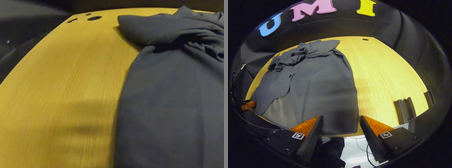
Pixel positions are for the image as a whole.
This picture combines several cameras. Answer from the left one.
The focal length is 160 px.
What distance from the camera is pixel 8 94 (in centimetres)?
29.0

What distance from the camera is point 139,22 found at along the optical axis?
0.340 m

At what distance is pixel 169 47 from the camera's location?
284mm

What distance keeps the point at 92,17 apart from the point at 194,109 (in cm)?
56.8

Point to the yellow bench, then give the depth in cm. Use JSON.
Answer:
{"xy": [41, 114], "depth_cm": 22.7}

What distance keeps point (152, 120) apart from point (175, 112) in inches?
1.17

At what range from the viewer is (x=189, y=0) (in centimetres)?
53.5

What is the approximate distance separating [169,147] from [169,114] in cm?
4.6

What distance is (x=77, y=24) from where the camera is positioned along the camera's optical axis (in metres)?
0.551

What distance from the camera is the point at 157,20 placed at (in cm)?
31.7

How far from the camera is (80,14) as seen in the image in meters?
0.667

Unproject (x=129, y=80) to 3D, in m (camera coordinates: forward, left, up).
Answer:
(0.235, -0.025, 0.006)

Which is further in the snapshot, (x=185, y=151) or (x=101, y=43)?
(x=101, y=43)

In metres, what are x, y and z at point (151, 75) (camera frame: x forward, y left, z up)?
(0.233, -0.057, 0.015)

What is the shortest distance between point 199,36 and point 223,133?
8.10 inches

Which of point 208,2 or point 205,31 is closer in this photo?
point 205,31

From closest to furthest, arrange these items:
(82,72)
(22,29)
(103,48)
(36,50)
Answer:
(82,72) < (103,48) < (36,50) < (22,29)

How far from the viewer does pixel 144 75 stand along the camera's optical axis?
23.7 centimetres
